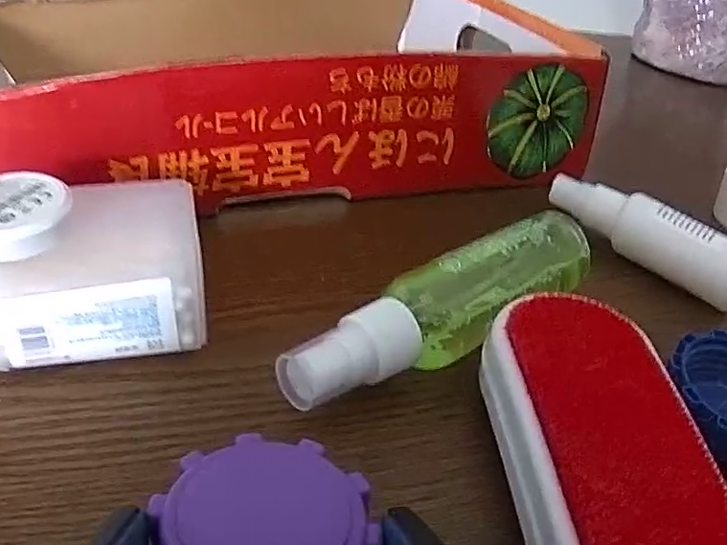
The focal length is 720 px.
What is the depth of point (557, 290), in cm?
23.7
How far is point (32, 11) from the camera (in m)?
0.43
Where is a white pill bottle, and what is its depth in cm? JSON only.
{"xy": [80, 285], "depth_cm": 20.8}
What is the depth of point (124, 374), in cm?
23.0
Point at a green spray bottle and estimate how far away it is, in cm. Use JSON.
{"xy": [473, 285], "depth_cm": 21.9}
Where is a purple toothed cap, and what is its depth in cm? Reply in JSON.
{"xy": [262, 534], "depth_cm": 14.5}
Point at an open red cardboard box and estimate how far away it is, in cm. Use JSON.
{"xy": [234, 142], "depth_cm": 28.5}
